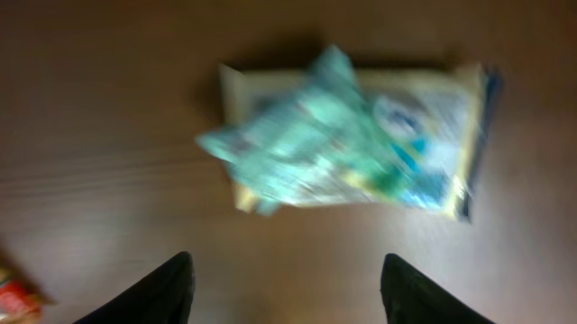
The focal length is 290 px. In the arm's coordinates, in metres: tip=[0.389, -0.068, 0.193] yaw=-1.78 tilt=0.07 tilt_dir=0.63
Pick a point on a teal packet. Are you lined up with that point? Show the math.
Teal packet: pixel (302, 135)
Going straight down, the gripper lands at: (296, 139)
Gap right in the image ≈ 0.004 m
Gap up in the image ≈ 0.003 m
Image right, in the arm's axes = (cos(yaw), sin(yaw)) = (cos(-1.78), sin(-1.78)) = (-0.208, -0.978)
Image up, in the arm's axes = (-sin(yaw), cos(yaw)) = (0.978, -0.208)
Move = gap right × image right + gap up × image up = 0.004 × (-0.208, -0.978) + 0.003 × (0.978, -0.208) = (0.002, -0.005) m
New position = tip + move = (0.389, -0.068) + (0.002, -0.005) = (0.391, -0.073) m
Distance to move = √(0.002² + (-0.005)²) = 0.005 m
Lined up (within 0.02 m)? 0.005 < 0.02, so yes
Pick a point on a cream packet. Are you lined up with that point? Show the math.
Cream packet: pixel (433, 154)
Going straight down, the gripper lands at: (296, 139)
Gap right in the image ≈ 0.116 m
Gap up in the image ≈ -0.018 m
Image right, in the arm's axes = (cos(yaw), sin(yaw)) = (cos(-1.78), sin(-1.78)) = (-0.208, -0.978)
Image up, in the arm's axes = (-sin(yaw), cos(yaw)) = (0.978, -0.208)
Move = gap right × image right + gap up × image up = 0.116 × (-0.208, -0.978) + (-0.018) × (0.978, -0.208) = (-0.042, -0.110) m
New position = tip + move = (0.389, -0.068) + (-0.042, -0.110) = (0.347, -0.178) m
Distance to move = √((-0.042)² + (-0.110)²) = 0.118 m
Lined up (within 0.02 m)? 0.118 ≥ 0.02, so no
